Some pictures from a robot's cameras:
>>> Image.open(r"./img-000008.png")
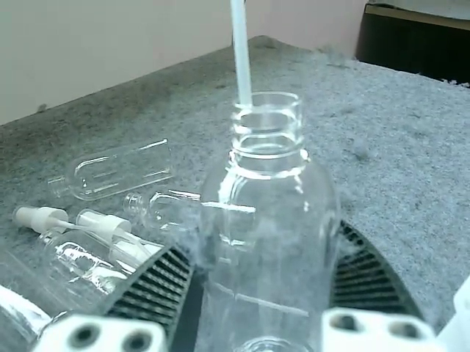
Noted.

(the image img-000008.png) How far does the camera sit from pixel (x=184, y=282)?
Approximately 10.2 cm
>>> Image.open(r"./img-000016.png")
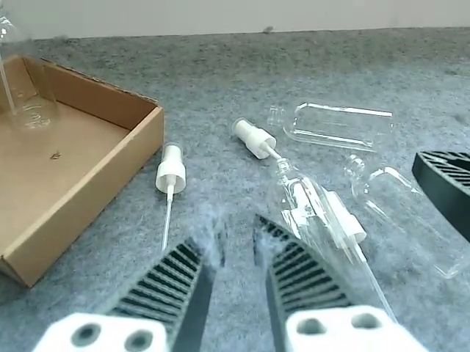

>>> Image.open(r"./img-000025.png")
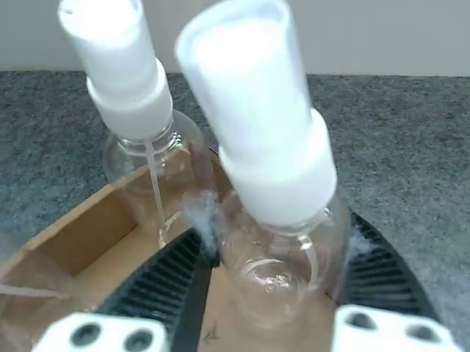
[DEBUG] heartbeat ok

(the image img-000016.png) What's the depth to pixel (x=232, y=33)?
Approximately 45.6 cm
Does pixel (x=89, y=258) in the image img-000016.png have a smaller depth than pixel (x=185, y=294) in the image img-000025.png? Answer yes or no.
No
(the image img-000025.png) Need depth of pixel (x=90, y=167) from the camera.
Approximately 23.1 cm
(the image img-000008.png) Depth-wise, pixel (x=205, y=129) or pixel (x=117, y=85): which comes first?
Pixel (x=205, y=129)
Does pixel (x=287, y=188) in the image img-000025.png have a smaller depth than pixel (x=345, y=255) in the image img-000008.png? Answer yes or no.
Yes
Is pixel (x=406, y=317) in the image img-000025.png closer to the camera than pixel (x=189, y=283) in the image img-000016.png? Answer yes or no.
Yes
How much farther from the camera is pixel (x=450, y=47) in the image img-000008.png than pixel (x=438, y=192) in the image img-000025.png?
74.4 cm
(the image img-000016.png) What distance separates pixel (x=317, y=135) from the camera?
Approximately 32.9 cm
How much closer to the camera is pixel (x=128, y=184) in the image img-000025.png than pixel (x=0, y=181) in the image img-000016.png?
12.6 cm
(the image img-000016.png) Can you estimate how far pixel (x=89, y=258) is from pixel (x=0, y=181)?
Approximately 10.0 cm
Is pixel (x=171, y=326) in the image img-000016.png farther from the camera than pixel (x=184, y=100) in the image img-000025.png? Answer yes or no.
No
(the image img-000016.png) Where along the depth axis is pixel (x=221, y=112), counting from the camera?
Approximately 34.1 cm
